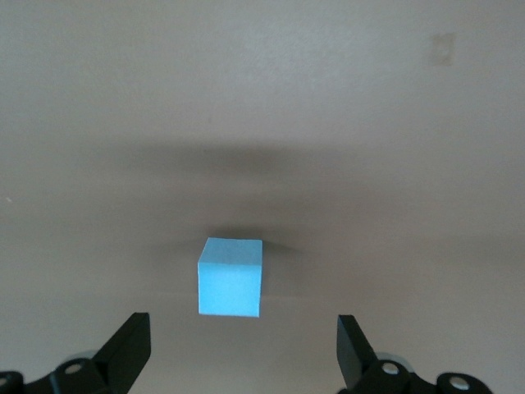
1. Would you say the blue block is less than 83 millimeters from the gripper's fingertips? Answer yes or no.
No.
